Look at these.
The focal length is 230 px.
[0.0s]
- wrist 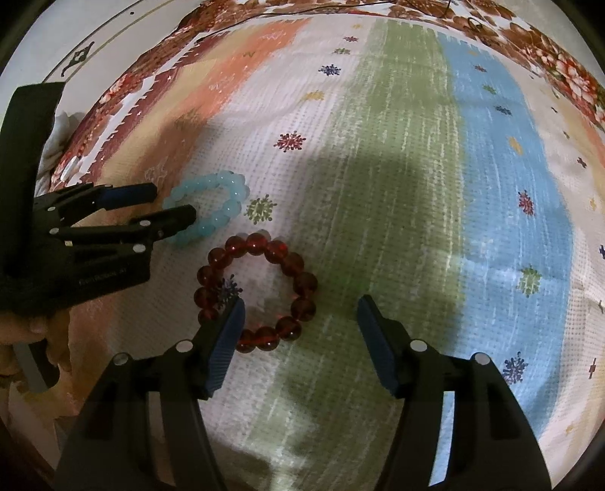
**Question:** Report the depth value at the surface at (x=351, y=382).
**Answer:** Approx. 4.1 in.

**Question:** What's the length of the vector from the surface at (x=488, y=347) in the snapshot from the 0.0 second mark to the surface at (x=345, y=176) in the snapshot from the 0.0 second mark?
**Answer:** Approx. 5.5 in.

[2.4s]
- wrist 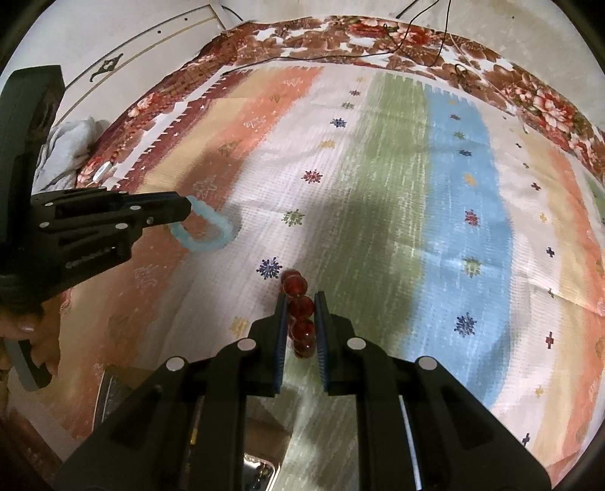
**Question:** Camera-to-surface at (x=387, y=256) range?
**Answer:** Approx. 8.0 in.

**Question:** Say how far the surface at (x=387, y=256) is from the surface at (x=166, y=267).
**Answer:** Approx. 8.9 in.

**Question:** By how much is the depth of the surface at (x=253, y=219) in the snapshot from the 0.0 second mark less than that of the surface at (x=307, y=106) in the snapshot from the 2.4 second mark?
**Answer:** 7.4 in.

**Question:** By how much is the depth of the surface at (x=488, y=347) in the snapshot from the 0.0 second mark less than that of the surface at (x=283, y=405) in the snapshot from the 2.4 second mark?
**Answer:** 2.5 in.

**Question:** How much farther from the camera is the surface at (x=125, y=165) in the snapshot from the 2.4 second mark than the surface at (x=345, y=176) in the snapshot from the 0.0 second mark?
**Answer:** 7.6 in.

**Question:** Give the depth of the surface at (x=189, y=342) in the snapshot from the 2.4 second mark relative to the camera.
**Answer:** Approx. 7.2 in.

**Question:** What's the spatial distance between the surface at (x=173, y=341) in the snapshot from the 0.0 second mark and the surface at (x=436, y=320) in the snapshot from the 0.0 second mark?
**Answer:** Approx. 6.3 in.

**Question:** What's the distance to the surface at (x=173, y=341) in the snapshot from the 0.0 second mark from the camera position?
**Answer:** Approx. 4.9 in.

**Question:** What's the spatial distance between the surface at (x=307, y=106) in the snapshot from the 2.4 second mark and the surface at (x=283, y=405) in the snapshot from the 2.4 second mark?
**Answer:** Approx. 15.7 in.

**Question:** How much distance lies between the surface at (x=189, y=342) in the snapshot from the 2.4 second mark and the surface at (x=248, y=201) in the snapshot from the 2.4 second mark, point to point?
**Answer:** Approx. 6.4 in.

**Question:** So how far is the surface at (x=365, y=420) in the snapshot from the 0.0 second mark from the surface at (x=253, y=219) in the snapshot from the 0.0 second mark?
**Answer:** Approx. 5.4 in.

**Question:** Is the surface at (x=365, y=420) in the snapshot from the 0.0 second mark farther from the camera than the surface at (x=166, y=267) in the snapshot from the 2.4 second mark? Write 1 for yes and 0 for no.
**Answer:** 0

